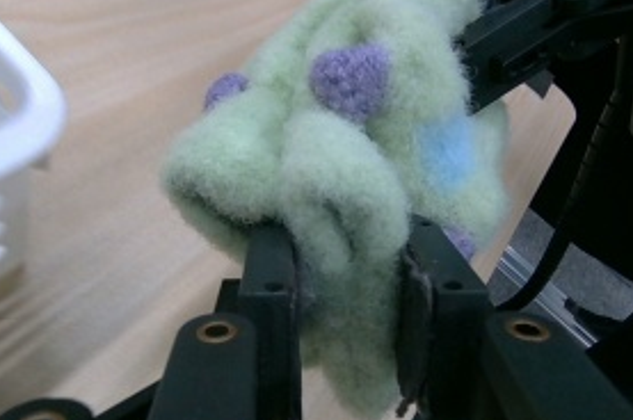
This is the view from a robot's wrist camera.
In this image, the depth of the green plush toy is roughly 9 cm.
